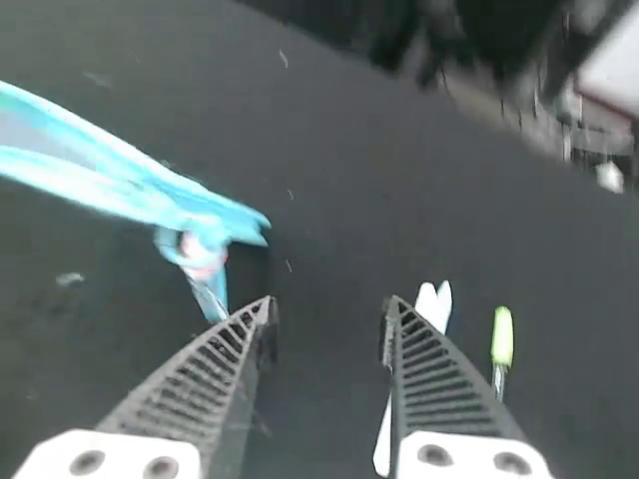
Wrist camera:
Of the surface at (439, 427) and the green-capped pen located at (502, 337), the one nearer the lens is the surface at (439, 427).
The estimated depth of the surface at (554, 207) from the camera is 40.8cm.
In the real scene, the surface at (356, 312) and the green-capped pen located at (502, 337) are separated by 11.5cm, point to point.
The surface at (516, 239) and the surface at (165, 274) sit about 29.1cm from each other.
